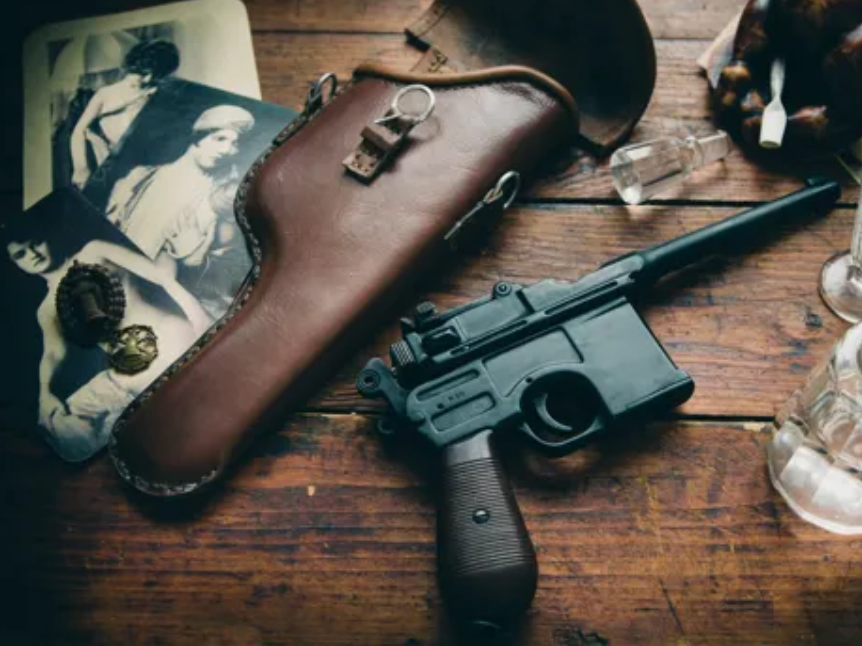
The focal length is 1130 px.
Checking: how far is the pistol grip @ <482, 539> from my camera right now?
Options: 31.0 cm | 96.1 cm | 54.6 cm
54.6 cm
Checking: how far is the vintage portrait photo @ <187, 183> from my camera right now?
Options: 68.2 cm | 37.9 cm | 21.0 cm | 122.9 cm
68.2 cm
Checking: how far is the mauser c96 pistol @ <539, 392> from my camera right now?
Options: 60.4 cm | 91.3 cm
60.4 cm
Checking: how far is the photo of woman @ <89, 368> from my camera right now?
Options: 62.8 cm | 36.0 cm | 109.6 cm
62.8 cm
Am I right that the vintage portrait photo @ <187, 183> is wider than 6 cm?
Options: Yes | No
Yes
